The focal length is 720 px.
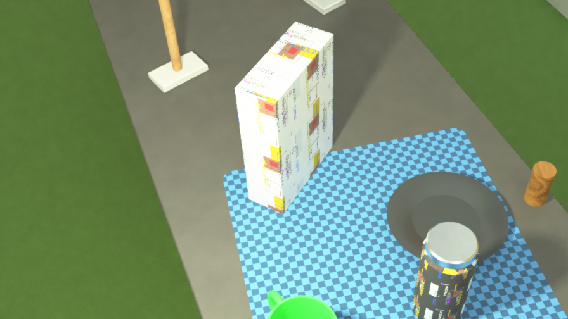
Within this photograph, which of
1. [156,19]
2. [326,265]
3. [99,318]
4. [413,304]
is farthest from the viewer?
[99,318]

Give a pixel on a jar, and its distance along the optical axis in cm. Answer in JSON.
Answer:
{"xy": [445, 271], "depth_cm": 82.0}

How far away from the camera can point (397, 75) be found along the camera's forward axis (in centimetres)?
124.9

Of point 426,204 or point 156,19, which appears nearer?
point 426,204

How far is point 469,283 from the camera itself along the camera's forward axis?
2.792ft

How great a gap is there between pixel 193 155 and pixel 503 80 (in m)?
1.29

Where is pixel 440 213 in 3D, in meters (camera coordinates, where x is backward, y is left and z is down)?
(-1.038, -0.227, 0.079)

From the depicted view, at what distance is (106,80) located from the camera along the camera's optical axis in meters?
2.21

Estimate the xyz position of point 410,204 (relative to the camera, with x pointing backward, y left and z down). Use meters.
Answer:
(-1.047, -0.185, 0.066)

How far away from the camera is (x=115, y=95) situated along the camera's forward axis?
216.2 centimetres

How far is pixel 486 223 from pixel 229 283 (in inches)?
14.71

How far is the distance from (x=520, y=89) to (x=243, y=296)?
1417mm

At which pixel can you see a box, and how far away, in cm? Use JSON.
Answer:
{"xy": [287, 115], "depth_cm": 93.4}

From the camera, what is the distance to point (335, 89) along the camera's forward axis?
1.23 m

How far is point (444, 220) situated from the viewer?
103.0cm

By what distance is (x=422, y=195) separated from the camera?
105.9cm

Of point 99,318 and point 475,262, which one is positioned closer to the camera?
point 475,262

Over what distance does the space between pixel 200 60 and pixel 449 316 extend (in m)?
0.65

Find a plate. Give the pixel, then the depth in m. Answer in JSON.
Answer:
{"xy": [445, 204], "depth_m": 1.049}

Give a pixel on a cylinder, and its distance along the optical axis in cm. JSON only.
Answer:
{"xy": [539, 183], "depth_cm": 100.8}

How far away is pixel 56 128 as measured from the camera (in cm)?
207.6
